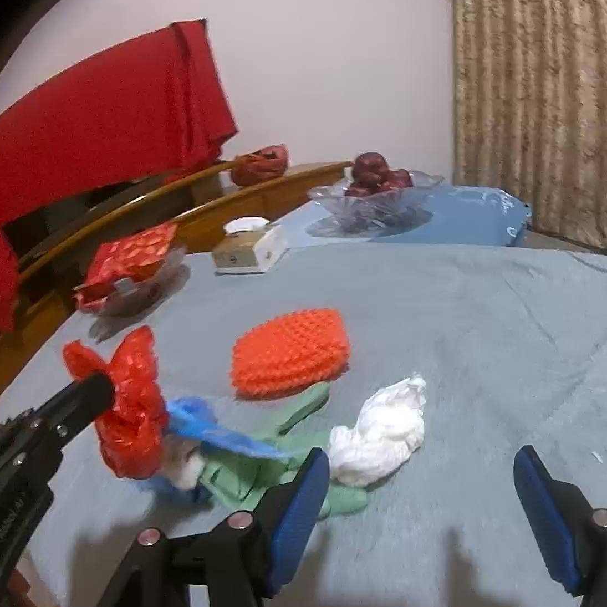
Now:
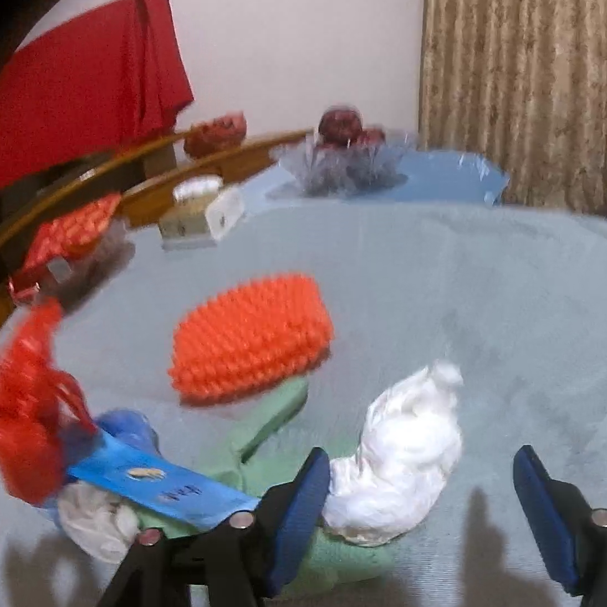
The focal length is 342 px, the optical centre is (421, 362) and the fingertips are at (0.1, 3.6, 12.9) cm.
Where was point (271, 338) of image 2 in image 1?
[306, 355]
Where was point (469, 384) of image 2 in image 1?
[445, 392]
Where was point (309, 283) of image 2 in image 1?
[335, 316]
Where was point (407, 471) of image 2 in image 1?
[382, 438]
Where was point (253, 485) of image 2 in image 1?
[284, 449]
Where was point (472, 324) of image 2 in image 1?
[458, 347]
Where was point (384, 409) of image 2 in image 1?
[374, 401]
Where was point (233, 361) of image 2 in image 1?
[277, 369]
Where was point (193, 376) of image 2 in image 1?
[248, 378]
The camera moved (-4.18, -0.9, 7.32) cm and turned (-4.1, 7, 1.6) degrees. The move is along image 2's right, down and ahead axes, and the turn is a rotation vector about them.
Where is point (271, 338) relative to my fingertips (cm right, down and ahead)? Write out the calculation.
Same point in image 1: (306, 355)
Lens distortion: too large to triangulate
Depth: about 18.9 cm
Right of the camera: about -8.9 cm
Down from the camera: about -1.4 cm
Offset = (right, down, depth) - fingertips = (-8.9, -1.4, 18.9) - (0.1, 3.6, 12.9) = (-9.0, -5.0, 6.0) cm
Would the fingertips close on that exact spot? no
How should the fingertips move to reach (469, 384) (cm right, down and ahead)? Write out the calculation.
Same point in image 1: (445, 392)
Lens distortion: small
Corrected for the turn = (445, 392) rotated by (4.1, -7, -1.6) degrees = (404, 367)
Shift in x = 404 - 469 = -65 px
Pixels from centre = 404 - 421 = -17 px
Depth = (focal length * move right - pixels from centre * move ahead) / shift = (342 * (-4.18) - (-17) * 7.32) / (-65) = (-1429.56 - (-124.44)) / (-65) = -1305.12 / (-65) = 20.1 cm
Right of the camera = (x - centre x) * depth / focal length = (469 - 421) * 20.1 / 342 = 2.8 cm
Down from the camera = (y - centre y) * depth / focal length = (384 - 362) * 20.1 / 342 = 1.3 cm
Offset = (right, down, depth) - fingertips = (2.8, 1.3, 20.1) - (0.1, 3.6, 12.9) = (2.7, -2.3, 7.2) cm
Would the fingertips close on that exact spot? no
